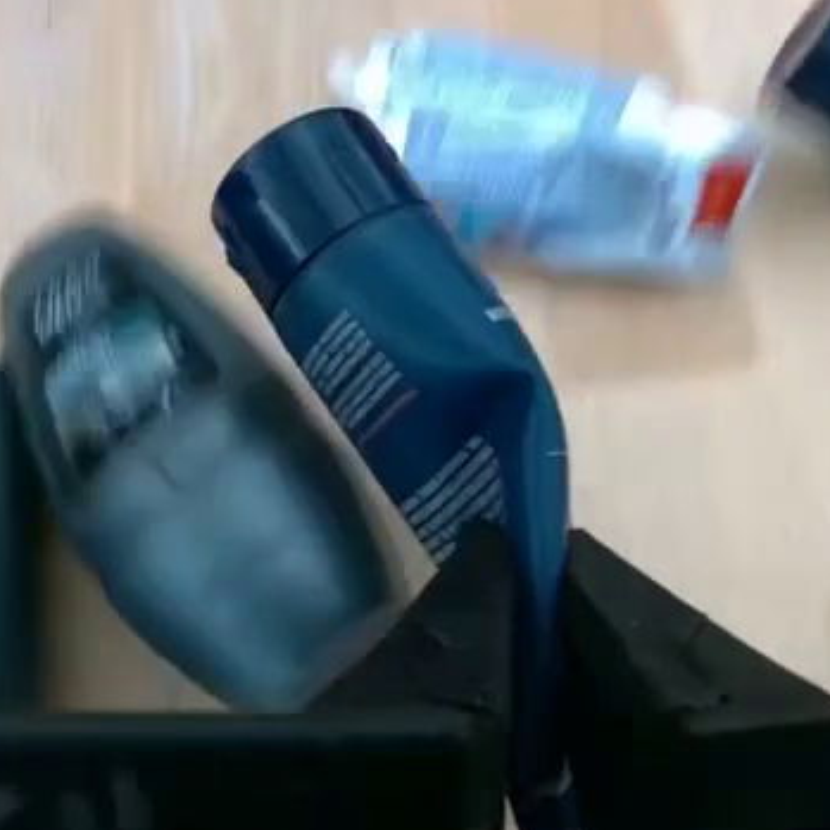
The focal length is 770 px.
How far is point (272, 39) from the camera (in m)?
0.199
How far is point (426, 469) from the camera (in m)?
0.100
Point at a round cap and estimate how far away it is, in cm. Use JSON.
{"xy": [317, 179], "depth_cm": 10.3}
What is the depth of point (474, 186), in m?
0.163
